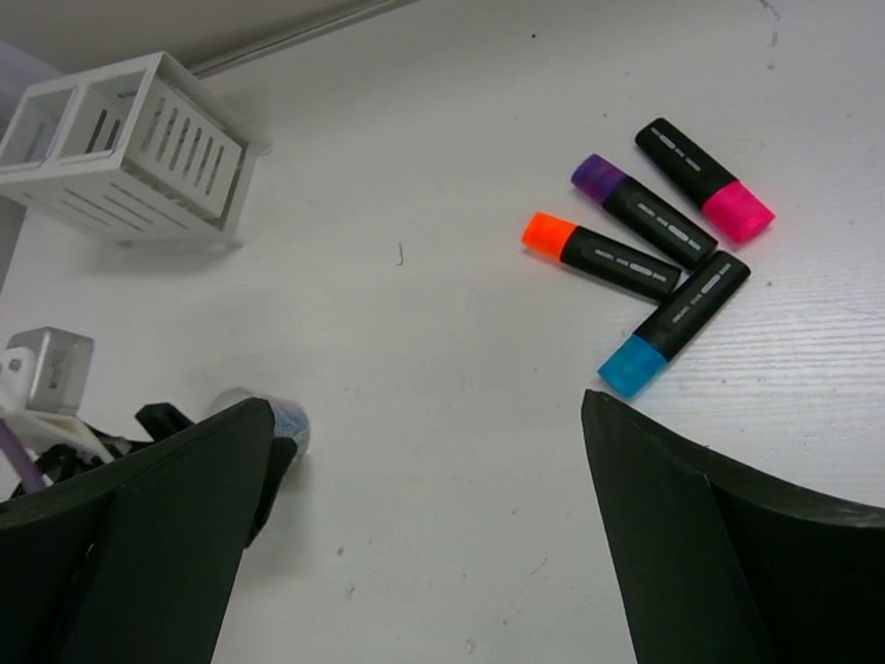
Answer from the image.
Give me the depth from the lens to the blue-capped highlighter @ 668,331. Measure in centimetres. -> 32 cm.
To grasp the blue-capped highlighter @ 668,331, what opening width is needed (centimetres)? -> 3 cm.
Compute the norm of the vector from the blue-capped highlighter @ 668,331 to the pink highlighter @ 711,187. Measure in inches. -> 4 in.
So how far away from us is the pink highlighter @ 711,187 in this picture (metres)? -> 0.33 m.
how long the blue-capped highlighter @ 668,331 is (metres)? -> 0.10 m.
